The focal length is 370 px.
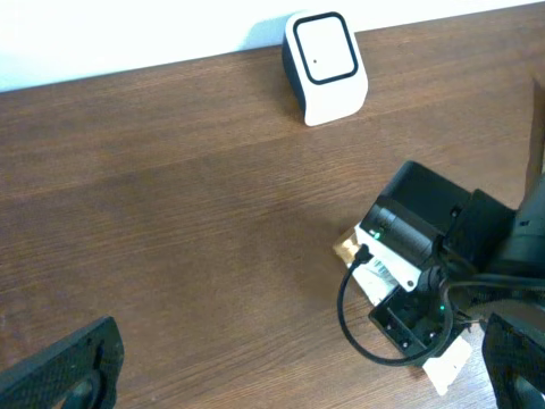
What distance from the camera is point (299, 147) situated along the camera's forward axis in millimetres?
507

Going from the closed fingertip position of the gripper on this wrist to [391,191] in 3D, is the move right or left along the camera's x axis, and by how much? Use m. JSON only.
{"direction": "right", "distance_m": 0.072}

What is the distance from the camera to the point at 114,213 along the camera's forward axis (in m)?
0.47

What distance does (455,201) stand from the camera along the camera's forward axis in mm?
237

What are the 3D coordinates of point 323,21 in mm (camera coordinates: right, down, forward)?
(64, -232, 460)

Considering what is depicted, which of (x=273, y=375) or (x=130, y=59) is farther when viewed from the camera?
(x=130, y=59)

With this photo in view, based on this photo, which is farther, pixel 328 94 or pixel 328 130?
pixel 328 130

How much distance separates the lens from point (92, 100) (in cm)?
50.6

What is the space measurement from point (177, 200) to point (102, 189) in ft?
0.30

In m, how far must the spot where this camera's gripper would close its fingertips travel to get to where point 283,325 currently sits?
0.36

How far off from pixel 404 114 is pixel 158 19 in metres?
0.35

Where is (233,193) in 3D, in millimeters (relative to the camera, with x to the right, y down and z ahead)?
(-49, -14, 481)

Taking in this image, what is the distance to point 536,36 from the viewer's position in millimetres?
601

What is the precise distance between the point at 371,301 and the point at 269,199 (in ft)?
0.60

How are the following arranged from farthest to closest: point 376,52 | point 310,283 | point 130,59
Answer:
1. point 376,52
2. point 130,59
3. point 310,283

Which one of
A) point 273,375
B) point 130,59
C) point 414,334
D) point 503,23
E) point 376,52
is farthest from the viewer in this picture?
point 503,23

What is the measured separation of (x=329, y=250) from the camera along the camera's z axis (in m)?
0.47

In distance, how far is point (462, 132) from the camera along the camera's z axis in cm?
53.3

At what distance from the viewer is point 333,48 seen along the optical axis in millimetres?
463

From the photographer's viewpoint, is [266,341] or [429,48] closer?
[266,341]

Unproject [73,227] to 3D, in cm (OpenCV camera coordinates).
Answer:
(-23.4, 2.8, 45.7)

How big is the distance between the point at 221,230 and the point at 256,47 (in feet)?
0.91

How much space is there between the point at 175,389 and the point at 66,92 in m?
0.40

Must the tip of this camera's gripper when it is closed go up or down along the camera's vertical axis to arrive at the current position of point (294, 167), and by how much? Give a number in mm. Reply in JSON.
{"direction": "up", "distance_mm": 84}

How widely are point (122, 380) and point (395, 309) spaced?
0.30 m

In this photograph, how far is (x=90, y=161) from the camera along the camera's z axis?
482 millimetres

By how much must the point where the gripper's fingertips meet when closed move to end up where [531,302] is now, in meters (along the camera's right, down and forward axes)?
(0.119, 0.014, 0.074)
